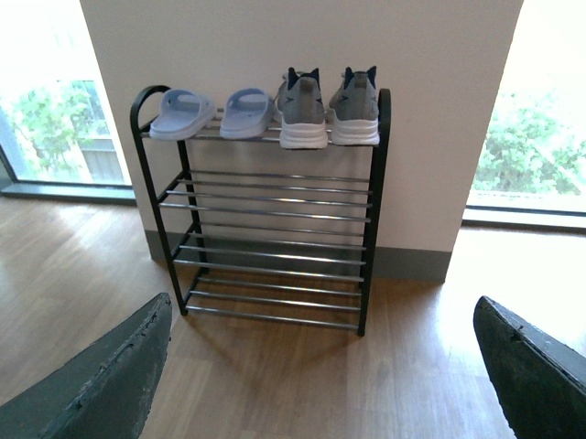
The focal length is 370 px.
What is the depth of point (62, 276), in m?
1.117
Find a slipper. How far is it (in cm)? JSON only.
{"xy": [188, 110], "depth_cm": 74.2}
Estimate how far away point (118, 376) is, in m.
0.073
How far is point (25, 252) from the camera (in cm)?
122.0
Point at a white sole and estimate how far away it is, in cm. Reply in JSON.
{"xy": [298, 136], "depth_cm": 62.4}
